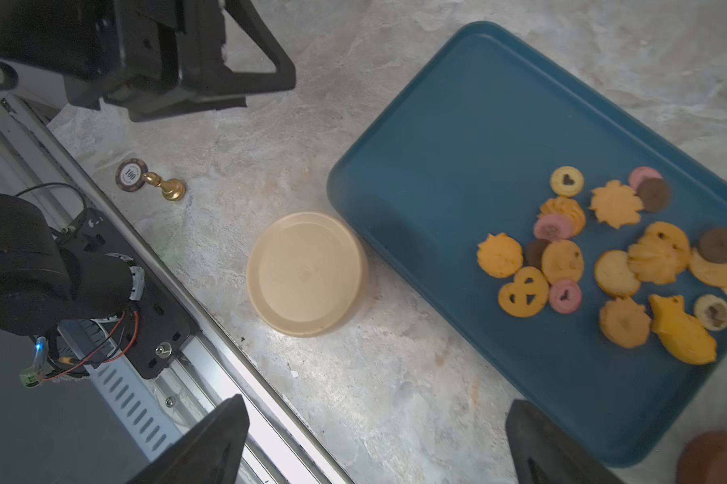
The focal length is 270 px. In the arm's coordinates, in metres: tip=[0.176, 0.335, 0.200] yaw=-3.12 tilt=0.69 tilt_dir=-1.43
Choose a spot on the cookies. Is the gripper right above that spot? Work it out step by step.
Cookies: at (659, 253)
Spot straight below the gripper: (395, 352)
Gap right in the picture ≈ 0.240 m
Gap up in the picture ≈ 0.086 m
Picture right, in the arm's axes = (cos(yaw), sin(yaw)) = (cos(-3.12), sin(-3.12)) = (-1.000, -0.022)
Picture up, in the arm's axes = (-sin(yaw), cos(yaw)) = (0.022, -1.000)
Move = gap right × picture right + gap up × picture up = 0.240 × (-1.000, -0.022) + 0.086 × (0.022, -1.000) = (-0.238, -0.091) m
Goal = tip + move = (0.176, 0.335) + (-0.238, -0.091) = (-0.062, 0.244) m
Length of the move = √((-0.238)² + (-0.091)²) = 0.255 m
Lined up (within 0.02 m)? 0.255 ≥ 0.02, so no
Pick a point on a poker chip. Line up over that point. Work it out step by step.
Poker chip: at (131, 176)
Spot straight below the gripper: (395, 352)
Gap right in the picture ≈ -0.321 m
Gap up in the picture ≈ 0.190 m
Picture right, in the arm's axes = (cos(yaw), sin(yaw)) = (cos(-3.12), sin(-3.12)) = (-1.000, -0.022)
Picture up, in the arm's axes = (-sin(yaw), cos(yaw)) = (0.022, -1.000)
Move = gap right × picture right + gap up × picture up = -0.321 × (-1.000, -0.022) + 0.190 × (0.022, -1.000) = (0.325, -0.183) m
Goal = tip + move = (0.176, 0.335) + (0.325, -0.183) = (0.501, 0.152) m
Length of the move = √(0.325² + (-0.183)²) = 0.373 m
Lined up before the move (within 0.02 m)? 0.373 ≥ 0.02, so no
